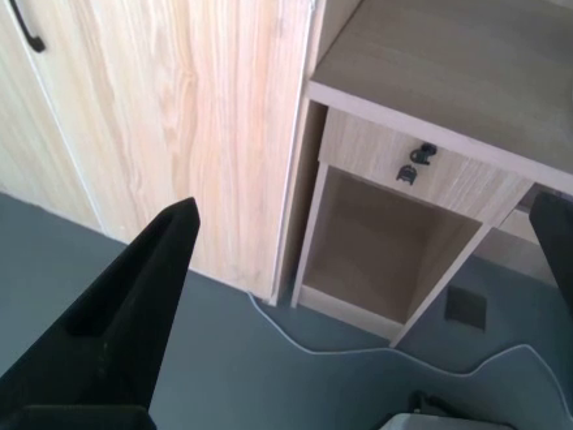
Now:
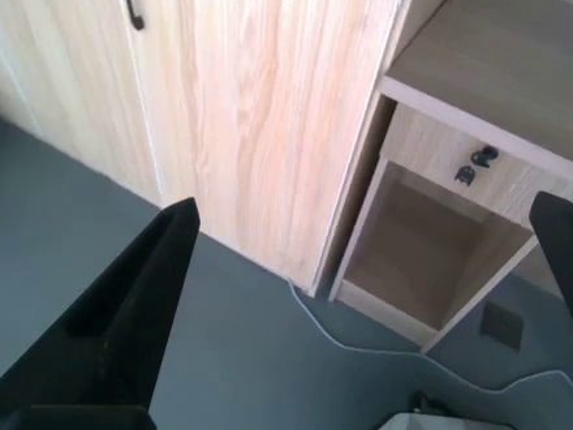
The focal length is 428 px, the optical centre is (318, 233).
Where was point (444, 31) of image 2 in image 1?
[370, 25]
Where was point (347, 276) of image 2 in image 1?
[306, 282]
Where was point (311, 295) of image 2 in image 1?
[273, 304]
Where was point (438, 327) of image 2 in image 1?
[403, 321]
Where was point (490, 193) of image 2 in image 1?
[434, 189]
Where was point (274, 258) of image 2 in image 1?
[228, 273]
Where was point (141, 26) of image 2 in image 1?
[41, 48]
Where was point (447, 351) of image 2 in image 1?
[415, 341]
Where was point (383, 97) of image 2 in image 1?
[312, 102]
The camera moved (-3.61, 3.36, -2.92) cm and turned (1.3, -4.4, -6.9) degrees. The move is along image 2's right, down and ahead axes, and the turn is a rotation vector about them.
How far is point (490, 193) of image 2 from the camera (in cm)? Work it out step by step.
In image 1: (434, 189)
Lens distortion: small
With the camera's turn undone = (434, 189) rotated by (-1.3, 4.4, 6.9) degrees = (474, 214)
Parallax in y = 214 - 193 = 21 px
Pixels from centre = 214 - 233 = -19 px
Depth = (focal length × move down - pixels from centre × move ahead) / parallax = (428 × 3.36 - (-19) × (-2.92)) / 21 = (1438.08 - 55.48) / 21 = 1382.6 / 21 = 65.8 cm
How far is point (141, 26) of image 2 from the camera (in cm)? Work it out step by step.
In image 1: (41, 48)
Lens distortion: small
With the camera's turn undone = (41, 48) rotated by (-1.3, 4.4, 6.9) degrees = (110, 39)
Parallax in x = 110 - 141 = -31 px
Pixels from centre = 110 - 318 = -208 px
Depth = (focal length × move right - pixels from centre × move ahead) / parallax = (428 × (-3.61) - (-208) × (-2.92)) / (-31) = (-1545.08 - 607.36) / (-31) = -2152.44 / (-31) = 69.4 cm
